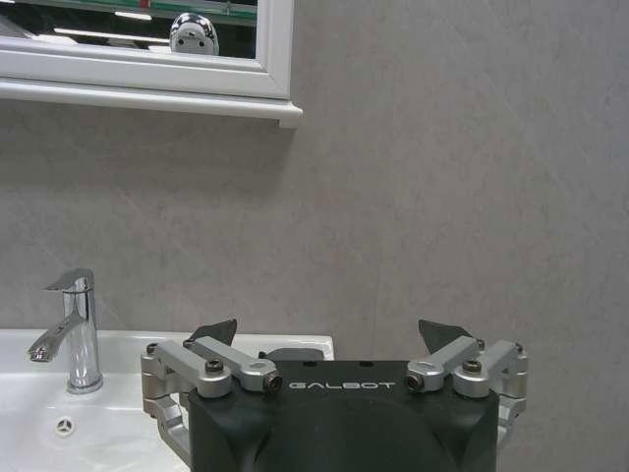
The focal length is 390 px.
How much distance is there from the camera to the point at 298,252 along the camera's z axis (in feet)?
2.22

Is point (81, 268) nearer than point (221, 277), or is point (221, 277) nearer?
point (81, 268)

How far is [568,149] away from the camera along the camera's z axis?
27.20 inches

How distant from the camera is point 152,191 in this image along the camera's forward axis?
2.095ft

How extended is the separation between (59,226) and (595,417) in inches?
43.40

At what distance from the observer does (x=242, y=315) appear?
686mm

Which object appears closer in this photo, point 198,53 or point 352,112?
point 198,53

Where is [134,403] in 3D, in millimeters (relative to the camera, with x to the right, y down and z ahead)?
(-269, 257, 585)

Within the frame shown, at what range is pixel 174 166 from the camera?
63.6cm

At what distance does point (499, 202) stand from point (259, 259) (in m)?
0.45

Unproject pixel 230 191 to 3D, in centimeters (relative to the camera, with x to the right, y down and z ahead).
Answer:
(-13.2, -7.8, 65.0)

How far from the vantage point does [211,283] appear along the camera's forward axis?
0.67 meters

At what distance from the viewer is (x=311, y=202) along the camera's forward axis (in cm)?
66.6

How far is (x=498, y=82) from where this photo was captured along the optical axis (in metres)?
0.66

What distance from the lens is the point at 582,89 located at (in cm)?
67.5

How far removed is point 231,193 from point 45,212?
0.31 metres

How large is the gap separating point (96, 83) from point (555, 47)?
2.441 ft

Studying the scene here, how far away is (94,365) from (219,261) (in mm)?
254

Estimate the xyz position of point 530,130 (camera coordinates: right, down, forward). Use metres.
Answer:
(0.399, -0.192, 0.680)

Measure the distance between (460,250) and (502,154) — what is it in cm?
18.7
